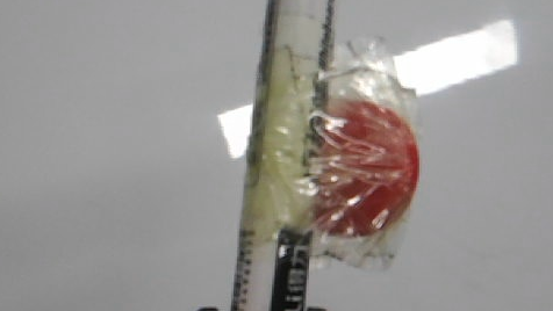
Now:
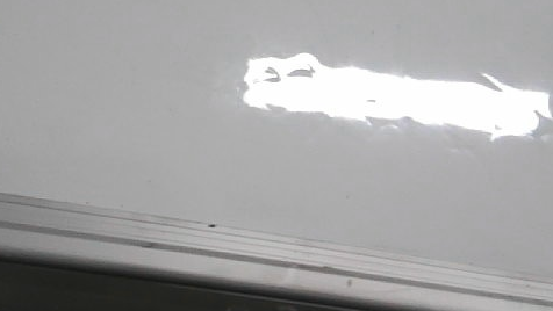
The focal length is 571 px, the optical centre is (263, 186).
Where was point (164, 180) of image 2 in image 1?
out of view
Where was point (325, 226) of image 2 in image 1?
out of view
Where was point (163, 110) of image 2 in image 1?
out of view
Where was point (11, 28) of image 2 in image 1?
out of view
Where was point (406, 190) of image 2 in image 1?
out of view
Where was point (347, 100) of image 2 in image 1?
out of view
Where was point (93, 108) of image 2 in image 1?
out of view
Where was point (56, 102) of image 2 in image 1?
out of view
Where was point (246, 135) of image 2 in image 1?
out of view
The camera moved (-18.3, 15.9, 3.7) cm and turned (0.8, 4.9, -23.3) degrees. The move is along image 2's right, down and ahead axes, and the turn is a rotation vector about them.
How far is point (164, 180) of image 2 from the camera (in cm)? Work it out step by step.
In image 1: out of view, so can't triangulate
Estimated depth ≈ 19.4 cm
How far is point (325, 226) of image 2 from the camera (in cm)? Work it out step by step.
In image 1: out of view, so can't triangulate
Estimated depth ≈ 19.9 cm
